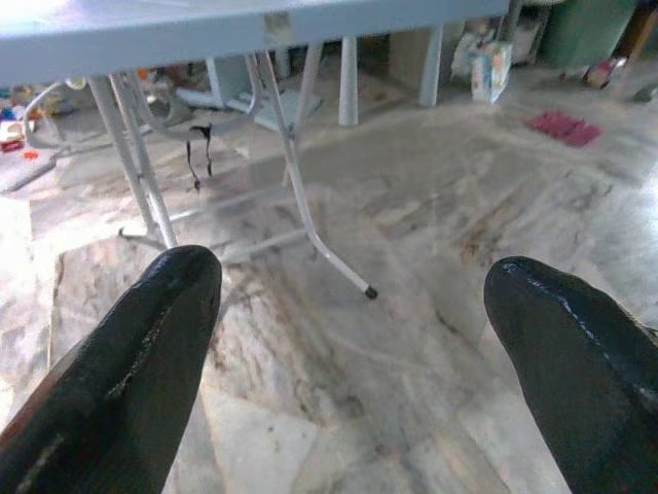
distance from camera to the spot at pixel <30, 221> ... 53.8in
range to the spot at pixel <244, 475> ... 32.3in
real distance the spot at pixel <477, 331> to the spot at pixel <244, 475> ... 25.1in
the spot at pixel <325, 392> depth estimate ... 37.2in
